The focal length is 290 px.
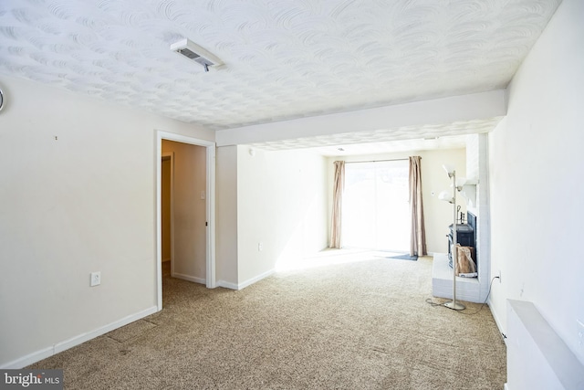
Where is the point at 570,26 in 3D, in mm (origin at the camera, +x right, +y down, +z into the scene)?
(1263, -761, 1293)

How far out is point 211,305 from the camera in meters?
3.48

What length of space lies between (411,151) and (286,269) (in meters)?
3.68

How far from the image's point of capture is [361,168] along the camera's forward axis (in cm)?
683

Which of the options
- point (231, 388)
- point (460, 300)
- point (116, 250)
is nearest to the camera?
point (231, 388)

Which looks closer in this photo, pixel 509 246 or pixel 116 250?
pixel 509 246

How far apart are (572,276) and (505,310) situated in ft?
5.24

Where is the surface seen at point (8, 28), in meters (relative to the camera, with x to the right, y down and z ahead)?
(-1.57, -0.92, 1.58)

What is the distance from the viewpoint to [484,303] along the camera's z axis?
344cm

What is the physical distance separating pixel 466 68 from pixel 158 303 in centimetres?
380

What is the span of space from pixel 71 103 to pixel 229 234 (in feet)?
7.71

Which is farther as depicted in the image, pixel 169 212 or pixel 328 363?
pixel 169 212

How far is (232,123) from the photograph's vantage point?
3803 mm

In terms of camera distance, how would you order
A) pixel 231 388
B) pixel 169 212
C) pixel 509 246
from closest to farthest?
pixel 231 388 < pixel 509 246 < pixel 169 212

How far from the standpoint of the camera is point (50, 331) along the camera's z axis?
241cm

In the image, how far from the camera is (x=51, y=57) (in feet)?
6.35

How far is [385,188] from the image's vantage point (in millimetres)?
6594

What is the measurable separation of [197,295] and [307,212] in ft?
9.67

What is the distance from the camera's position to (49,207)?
2.43 metres

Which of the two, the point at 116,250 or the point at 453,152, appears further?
the point at 453,152

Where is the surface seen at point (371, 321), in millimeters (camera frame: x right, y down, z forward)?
(847, 1336, 3027)

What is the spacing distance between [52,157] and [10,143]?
278 mm

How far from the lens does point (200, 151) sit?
435cm
